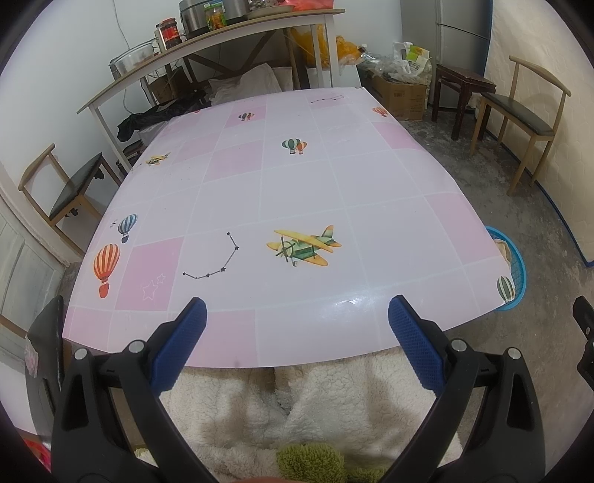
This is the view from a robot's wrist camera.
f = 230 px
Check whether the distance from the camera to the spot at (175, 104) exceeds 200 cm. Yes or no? No.
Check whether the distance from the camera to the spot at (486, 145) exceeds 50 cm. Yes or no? Yes.
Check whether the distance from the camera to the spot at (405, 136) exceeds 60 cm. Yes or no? No.
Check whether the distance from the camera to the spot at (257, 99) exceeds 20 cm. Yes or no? Yes.
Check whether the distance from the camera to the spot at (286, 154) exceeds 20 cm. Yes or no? Yes.
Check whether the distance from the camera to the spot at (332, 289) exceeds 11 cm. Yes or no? Yes.
